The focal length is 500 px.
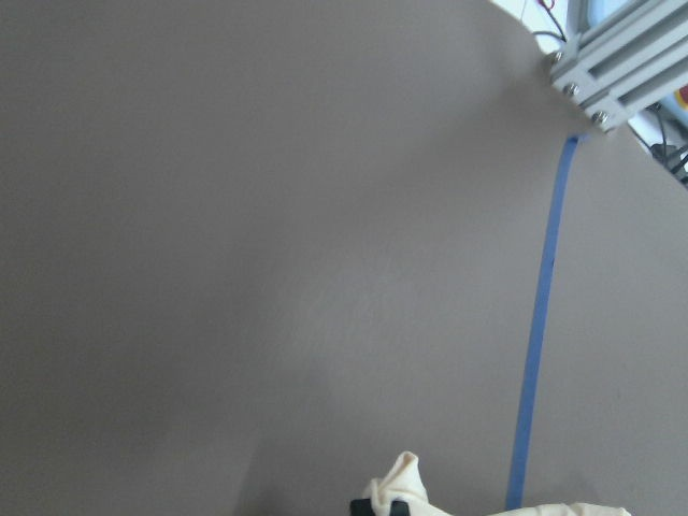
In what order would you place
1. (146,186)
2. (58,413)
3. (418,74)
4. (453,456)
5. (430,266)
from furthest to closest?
(418,74)
(430,266)
(453,456)
(146,186)
(58,413)

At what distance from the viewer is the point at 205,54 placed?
24.1 cm

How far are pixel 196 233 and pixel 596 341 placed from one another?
25.1 cm

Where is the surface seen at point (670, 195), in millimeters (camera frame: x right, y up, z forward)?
(267, 54, 408)

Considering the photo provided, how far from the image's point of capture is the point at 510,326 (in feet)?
0.927

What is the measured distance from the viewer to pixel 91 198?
199 mm

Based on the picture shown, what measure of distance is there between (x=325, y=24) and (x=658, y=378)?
31.3 centimetres

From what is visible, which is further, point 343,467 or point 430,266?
point 430,266

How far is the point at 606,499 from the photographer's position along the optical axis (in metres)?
0.284

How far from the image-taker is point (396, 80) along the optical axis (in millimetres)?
295

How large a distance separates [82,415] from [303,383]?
0.281ft

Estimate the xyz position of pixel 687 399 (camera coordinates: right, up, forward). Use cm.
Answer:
(23.9, -9.7, 34.6)

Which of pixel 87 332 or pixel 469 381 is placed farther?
pixel 469 381

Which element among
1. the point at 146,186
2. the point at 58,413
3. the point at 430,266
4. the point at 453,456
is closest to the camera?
the point at 58,413

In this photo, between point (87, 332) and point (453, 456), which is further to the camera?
point (453, 456)

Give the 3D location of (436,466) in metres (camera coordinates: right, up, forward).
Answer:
(0.044, -0.097, 0.237)

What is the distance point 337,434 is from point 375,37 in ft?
0.737

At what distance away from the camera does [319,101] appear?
0.264 meters

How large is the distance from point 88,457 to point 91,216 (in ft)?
0.295

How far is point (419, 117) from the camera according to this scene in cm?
29.6

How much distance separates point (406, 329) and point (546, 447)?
10.6cm

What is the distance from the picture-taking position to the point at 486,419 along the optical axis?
0.257m

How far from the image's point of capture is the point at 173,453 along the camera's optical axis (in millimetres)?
188
